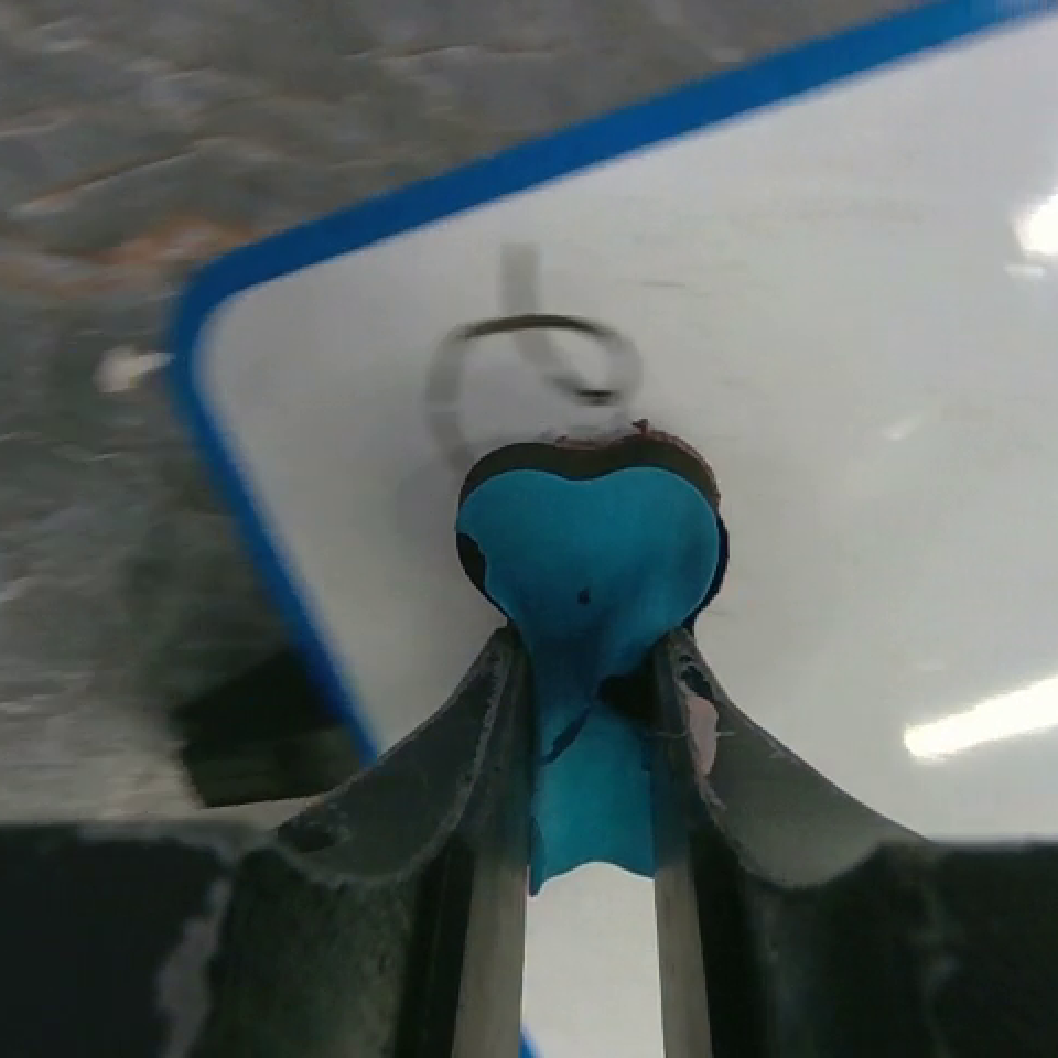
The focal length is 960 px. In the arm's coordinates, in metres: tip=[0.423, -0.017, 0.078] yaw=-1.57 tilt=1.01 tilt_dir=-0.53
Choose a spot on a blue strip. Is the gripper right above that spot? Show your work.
Blue strip: pixel (228, 274)
Going straight down, the gripper lands at: (388, 605)
Gap right in the picture ≈ -0.043 m
Gap up in the picture ≈ 0.059 m
Picture right, in the arm's axes = (cos(yaw), sin(yaw)) = (cos(-1.57), sin(-1.57)) = (0.001, -1.000)
Picture up, in the arm's axes = (-sin(yaw), cos(yaw)) = (1.000, 0.001)
Move = gap right × picture right + gap up × picture up = -0.043 × (0.001, -1.000) + 0.059 × (1.000, 0.001) = (0.059, 0.043) m
New position = tip + move = (0.423, -0.017) + (0.059, 0.043) = (0.482, 0.026) m
Distance to move = √(0.059² + 0.043²) = 0.073 m
Lined up (within 0.02 m)? 0.073 ≥ 0.02, so no
